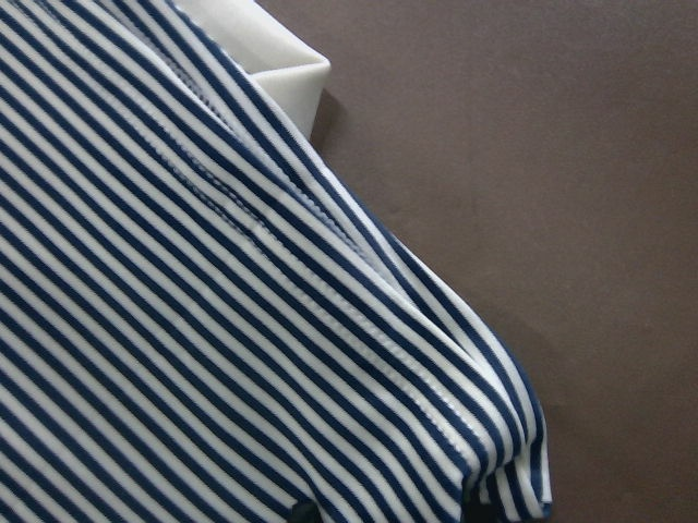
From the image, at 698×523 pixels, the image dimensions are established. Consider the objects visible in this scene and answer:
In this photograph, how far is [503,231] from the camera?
0.523 ft

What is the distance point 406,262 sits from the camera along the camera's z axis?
149mm

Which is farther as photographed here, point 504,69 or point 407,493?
point 504,69

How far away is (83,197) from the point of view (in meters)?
0.151

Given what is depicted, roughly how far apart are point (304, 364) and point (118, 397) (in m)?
0.054

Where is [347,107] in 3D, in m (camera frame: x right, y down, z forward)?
(-0.001, -0.050, 0.165)

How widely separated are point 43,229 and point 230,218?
5.6cm

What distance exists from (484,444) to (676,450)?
65mm

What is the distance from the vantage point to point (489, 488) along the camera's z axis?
0.452ft

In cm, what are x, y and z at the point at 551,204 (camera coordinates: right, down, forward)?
(6.4, -1.8, 16.0)

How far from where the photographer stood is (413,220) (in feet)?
0.525

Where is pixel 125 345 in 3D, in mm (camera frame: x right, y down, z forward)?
(-65, 25, 146)

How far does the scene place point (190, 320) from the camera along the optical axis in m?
0.148

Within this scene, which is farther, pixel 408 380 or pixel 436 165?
pixel 436 165

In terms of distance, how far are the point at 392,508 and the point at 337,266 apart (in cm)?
6.8

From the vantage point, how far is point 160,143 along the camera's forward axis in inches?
6.00

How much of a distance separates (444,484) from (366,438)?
24 mm

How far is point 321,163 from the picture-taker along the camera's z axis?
15.1 cm

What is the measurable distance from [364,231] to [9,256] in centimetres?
10.7

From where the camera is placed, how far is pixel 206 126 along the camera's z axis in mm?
150
